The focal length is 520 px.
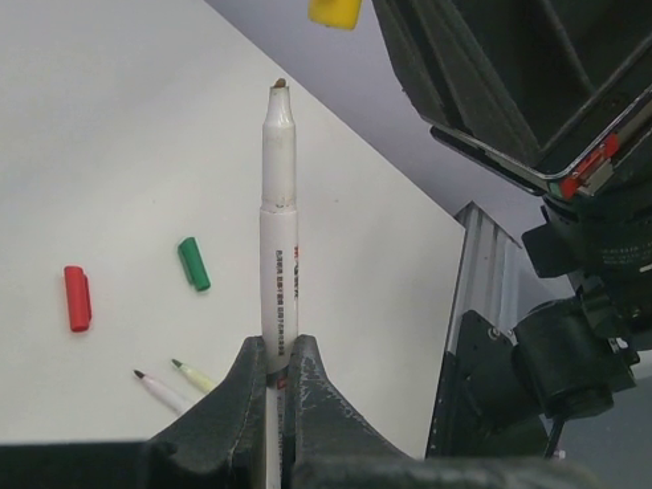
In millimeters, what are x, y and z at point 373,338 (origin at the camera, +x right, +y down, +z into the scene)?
(42, 85, 462)

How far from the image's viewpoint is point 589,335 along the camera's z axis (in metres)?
0.395

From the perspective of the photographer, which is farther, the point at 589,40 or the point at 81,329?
the point at 81,329

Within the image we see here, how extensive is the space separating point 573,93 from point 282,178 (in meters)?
0.080

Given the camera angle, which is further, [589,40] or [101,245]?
[101,245]

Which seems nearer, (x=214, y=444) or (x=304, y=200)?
(x=214, y=444)

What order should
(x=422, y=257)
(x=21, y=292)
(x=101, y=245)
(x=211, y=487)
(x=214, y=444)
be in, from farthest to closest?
(x=422, y=257)
(x=101, y=245)
(x=21, y=292)
(x=214, y=444)
(x=211, y=487)

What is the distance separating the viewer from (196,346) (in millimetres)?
352

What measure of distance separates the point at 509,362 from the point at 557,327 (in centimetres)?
6.5

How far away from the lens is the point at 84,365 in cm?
30.1

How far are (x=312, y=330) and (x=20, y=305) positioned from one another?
0.703ft

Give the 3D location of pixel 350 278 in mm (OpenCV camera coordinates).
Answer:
(23, 33, 488)

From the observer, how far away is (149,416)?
0.306 metres

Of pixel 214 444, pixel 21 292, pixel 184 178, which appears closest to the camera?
pixel 214 444

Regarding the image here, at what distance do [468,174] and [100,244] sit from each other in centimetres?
49.3

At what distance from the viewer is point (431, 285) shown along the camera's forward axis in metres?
0.563

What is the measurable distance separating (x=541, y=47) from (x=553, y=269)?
0.165 metres

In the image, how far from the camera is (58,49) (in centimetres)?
42.5

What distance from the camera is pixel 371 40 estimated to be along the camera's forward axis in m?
0.624

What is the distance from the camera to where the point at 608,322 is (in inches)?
10.44

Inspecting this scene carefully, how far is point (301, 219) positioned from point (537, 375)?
0.246 meters

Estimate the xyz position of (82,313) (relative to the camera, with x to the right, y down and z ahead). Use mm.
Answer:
(-149, 42, 308)

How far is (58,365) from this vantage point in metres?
0.292
